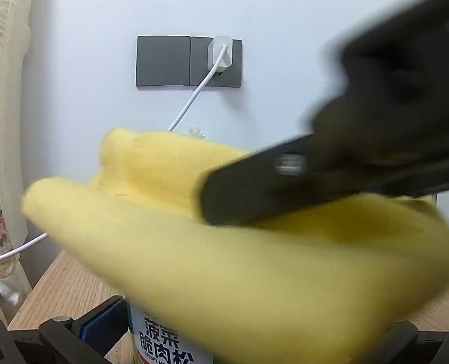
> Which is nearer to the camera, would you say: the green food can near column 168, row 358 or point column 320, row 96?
the green food can near column 168, row 358
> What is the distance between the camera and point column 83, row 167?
450mm
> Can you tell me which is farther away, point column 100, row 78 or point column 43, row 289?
point column 100, row 78
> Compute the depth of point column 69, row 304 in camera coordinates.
186mm
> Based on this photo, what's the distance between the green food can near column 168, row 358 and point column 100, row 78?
440mm
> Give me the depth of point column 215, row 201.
74mm
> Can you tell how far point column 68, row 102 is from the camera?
432mm
